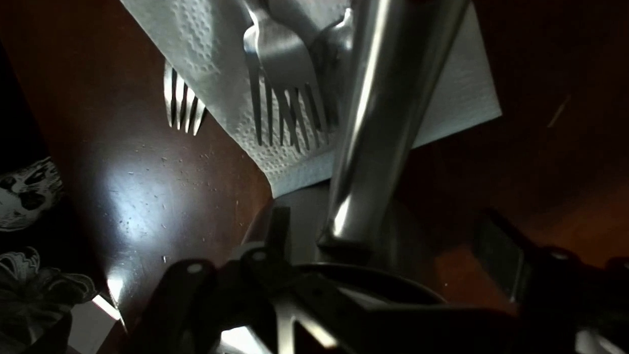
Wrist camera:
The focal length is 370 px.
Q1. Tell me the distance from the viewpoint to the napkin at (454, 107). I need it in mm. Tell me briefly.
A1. The range from the camera to the napkin at (454, 107) is 206 millimetres.

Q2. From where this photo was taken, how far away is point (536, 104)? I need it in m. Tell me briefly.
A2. The distance between the lens and point (536, 104) is 0.204 metres.

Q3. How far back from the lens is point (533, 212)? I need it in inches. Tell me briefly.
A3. Point (533, 212) sits 10.0 inches from the camera.

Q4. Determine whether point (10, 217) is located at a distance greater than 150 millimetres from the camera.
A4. Yes.

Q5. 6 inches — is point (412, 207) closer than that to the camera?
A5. No.

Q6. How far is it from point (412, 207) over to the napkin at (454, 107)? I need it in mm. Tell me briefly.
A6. The napkin at (454, 107) lies at a distance from point (412, 207) of about 83 millimetres.

